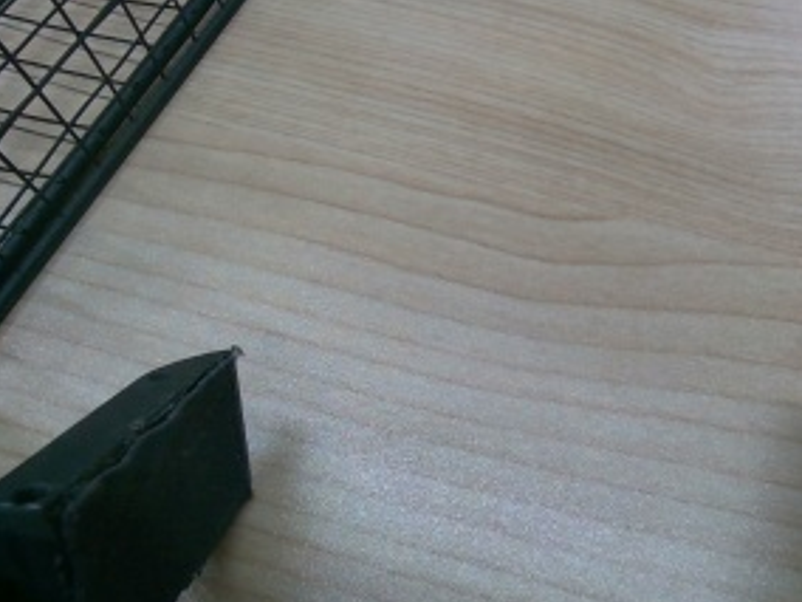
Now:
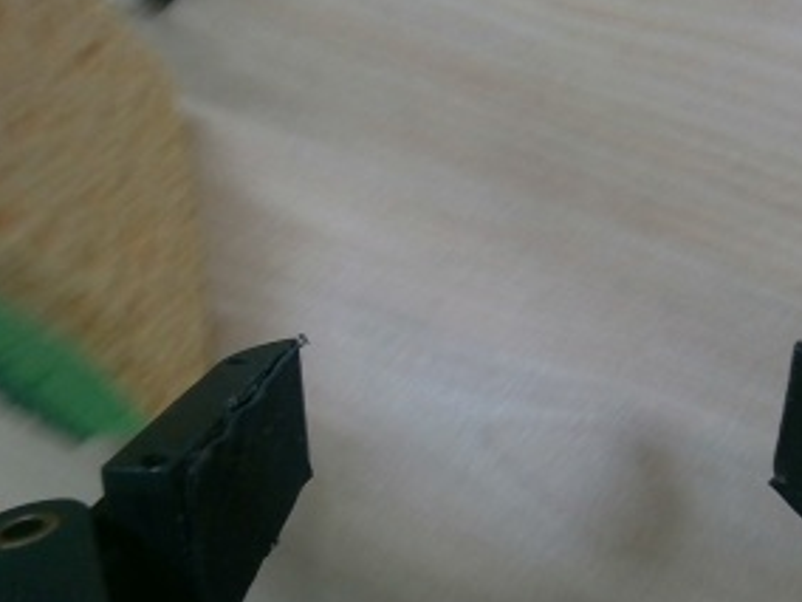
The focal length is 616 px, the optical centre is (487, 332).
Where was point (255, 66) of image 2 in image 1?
hidden
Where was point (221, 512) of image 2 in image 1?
on the gripper
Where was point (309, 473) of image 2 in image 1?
on the gripper
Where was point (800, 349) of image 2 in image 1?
on the gripper
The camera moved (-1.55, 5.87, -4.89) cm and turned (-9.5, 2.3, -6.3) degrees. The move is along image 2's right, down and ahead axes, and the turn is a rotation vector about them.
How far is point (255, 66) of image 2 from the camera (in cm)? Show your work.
Same point in image 1: hidden, so can't triangulate
Estimated depth ~ 14.6 cm
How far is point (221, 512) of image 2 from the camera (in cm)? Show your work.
Same point in image 1: it moves with the camera, so can't triangulate
Estimated depth ~ 6.9 cm
